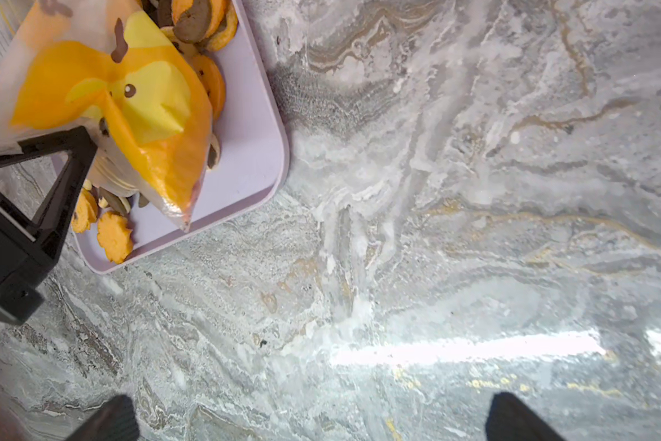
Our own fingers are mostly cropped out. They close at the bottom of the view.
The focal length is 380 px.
In the wrist camera image, what side-to-side and up-down translation aligns the tool tip with the ziploc bag at [89, 68]?
A: 0.119 meters left, 0.055 meters down
B: 0.119 meters right, 0.055 meters down
C: 0.119 meters right, 0.055 meters up
D: 0.119 meters left, 0.055 meters up
Answer:
D
Gripper needs to go left or right to reach the lilac tray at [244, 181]?
A: left
B: right
Answer:
A
How far forward of the tool tip is the ziploc bag at [89, 68], along the tool axis?
A: 0.149 meters
B: 0.035 meters
C: 0.305 meters
D: 0.073 meters
Answer:
A
